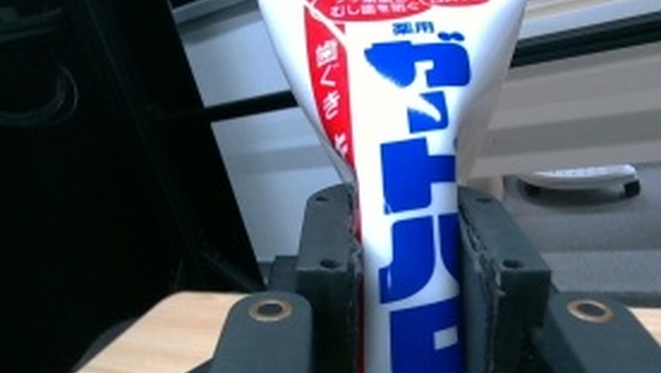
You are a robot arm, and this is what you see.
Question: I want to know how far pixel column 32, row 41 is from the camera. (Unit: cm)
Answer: It's 127.9 cm away.

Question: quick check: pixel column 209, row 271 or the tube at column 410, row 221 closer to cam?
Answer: It looks like the tube at column 410, row 221 is nearer.

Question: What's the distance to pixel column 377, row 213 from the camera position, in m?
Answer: It's about 0.088 m away.

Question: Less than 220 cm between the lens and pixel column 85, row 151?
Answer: yes

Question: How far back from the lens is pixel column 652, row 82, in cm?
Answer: Looks like 111.4 cm.

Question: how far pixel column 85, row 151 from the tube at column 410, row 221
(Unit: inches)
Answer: Around 57.2 in.

